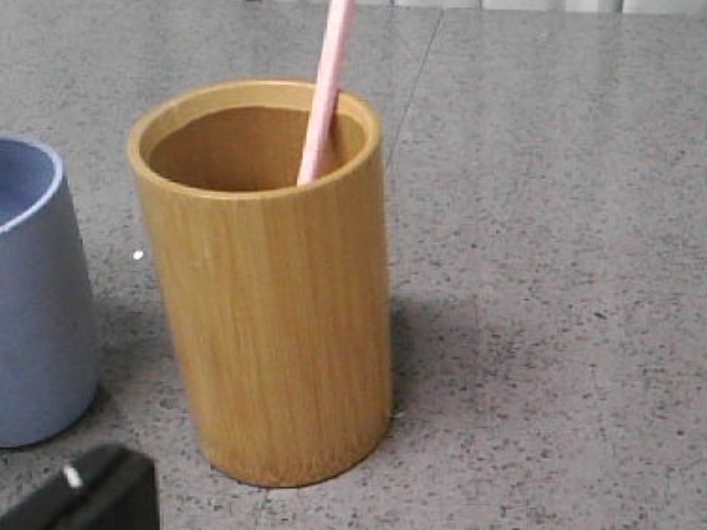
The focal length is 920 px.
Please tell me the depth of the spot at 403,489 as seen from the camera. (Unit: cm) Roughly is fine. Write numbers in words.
Thirty-five centimetres
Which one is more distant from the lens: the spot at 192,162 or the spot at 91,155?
The spot at 91,155
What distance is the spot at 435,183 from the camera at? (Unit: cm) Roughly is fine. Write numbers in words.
Fifty-two centimetres
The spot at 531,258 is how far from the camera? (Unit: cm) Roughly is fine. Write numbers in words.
Forty-six centimetres
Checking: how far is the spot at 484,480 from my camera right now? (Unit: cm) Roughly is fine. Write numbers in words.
Thirty-five centimetres
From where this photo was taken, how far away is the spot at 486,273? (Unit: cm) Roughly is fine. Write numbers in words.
Forty-five centimetres
